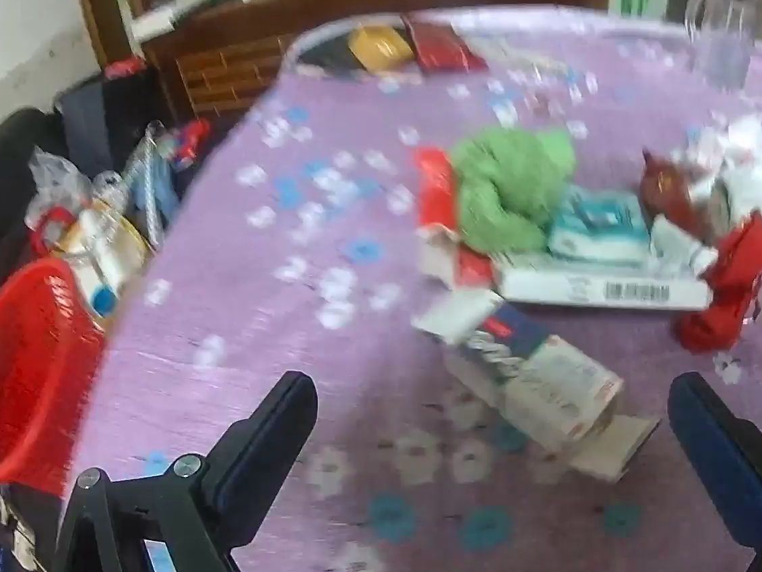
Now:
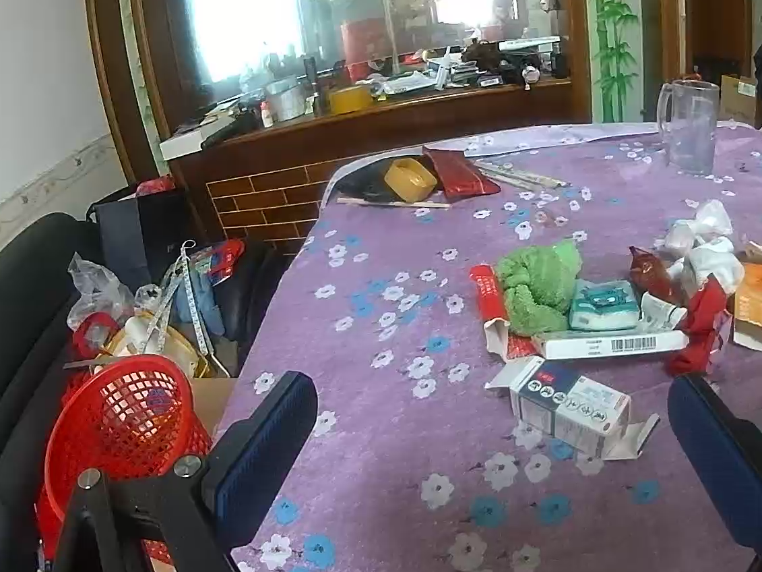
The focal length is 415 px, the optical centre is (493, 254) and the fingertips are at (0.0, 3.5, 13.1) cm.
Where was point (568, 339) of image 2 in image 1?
[541, 272]
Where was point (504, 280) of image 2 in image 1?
[461, 172]
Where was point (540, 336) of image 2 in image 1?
[502, 260]
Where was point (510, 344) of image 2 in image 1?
[462, 263]
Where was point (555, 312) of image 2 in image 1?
[529, 225]
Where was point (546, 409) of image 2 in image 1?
[493, 380]
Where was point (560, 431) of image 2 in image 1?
[511, 413]
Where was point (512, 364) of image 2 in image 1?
[458, 296]
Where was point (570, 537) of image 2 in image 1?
out of view
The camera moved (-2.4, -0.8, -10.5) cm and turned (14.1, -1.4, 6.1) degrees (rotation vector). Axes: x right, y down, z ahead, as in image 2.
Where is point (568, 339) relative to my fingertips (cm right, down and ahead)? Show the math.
Same point in image 1: (541, 272)
Lens distortion: small
Without the rotation = (541, 272) rotated by (-14.1, 1.4, -6.1) degrees = (561, 371)
Disparity in y = 371 - 339 = 32 px
Pixels from centre = 371 - 254 = 117 px
Depth = (focal length * move down - pixels from centre * move ahead) / disparity = (415 * (-0.8) - 117 * (-10.5)) / 32 = (-332 - (-1228.5)) / 32 = 896.5 / 32 = 28.0 cm
Right of the camera: about 5.2 cm
Down from the camera: about 5.9 cm
Offset = (right, down, depth) - fingertips = (5.2, 5.9, 28.0) - (0.0, 3.5, 13.1) = (5.2, 2.4, 14.9) cm
Between the fingers? no
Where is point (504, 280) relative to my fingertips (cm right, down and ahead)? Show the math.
Same point in image 1: (461, 172)
Lens distortion: small
Without the rotation = (461, 172) rotated by (-14.1, 1.4, -6.1) degrees = (469, 278)
Disparity in x = 469 - 504 = -35 px
Pixels from centre = 469 - 493 = -24 px
Depth = (focal length * move right - pixels from centre * move ahead) / disparity = (415 * (-2.4) - (-24) * (-10.5)) / (-35) = (-996 - 252) / (-35) = -1248 / (-35) = 35.7 cm
Right of the camera = (x - centre x) * depth / focal length = (504 - 493) * 35.7 / 415 = 0.9 cm
Down from the camera = (y - centre y) * depth / focal length = (280 - 254) * 35.7 / 415 = 2.2 cm
Offset = (right, down, depth) - fingertips = (0.9, 2.2, 35.7) - (0.0, 3.5, 13.1) = (0.9, -1.3, 22.6) cm
Between the fingers? no
